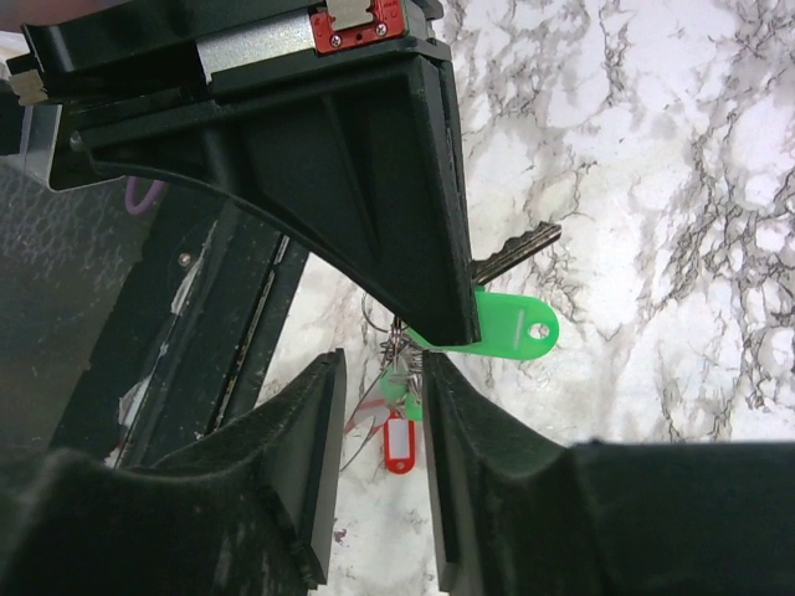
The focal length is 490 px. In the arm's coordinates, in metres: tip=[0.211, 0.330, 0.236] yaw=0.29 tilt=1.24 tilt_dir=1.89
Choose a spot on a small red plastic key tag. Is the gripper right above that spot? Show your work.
Small red plastic key tag: at (398, 442)
Where the gripper would land: (422, 438)
Offset right in the image ≈ -0.017 m
Offset up in the image ≈ -0.002 m
Image right, in the arm's axes = (cos(yaw), sin(yaw)) = (cos(0.29), sin(0.29)) = (0.958, 0.286)
Image up, in the arm's axes = (-sin(yaw), cos(yaw)) = (-0.286, 0.958)
Move = offset right × image right + offset up × image up = -0.017 × (0.958, 0.286) + (-0.002) × (-0.286, 0.958) = (-0.016, -0.007) m
Goal = tip + move = (0.211, 0.330) + (-0.016, -0.007) = (0.195, 0.323) m
Length of the move = √((-0.016)² + (-0.007)²) = 0.017 m
Lined up (within 0.02 m)? 0.017 < 0.02, so yes
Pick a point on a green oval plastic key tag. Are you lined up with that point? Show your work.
Green oval plastic key tag: at (503, 329)
Where the gripper would land: (422, 438)
Offset right in the image ≈ 0.038 m
Offset up in the image ≈ 0.011 m
Image right, in the arm's axes = (cos(yaw), sin(yaw)) = (cos(0.29), sin(0.29)) = (0.958, 0.286)
Image up, in the arm's axes = (-sin(yaw), cos(yaw)) = (-0.286, 0.958)
Move = offset right × image right + offset up × image up = 0.038 × (0.958, 0.286) + 0.011 × (-0.286, 0.958) = (0.033, 0.021) m
Goal = tip + move = (0.211, 0.330) + (0.033, 0.021) = (0.244, 0.351) m
Length of the move = √(0.033² + 0.021²) = 0.039 m
Lined up (within 0.02 m)? 0.039 ≥ 0.02, so no
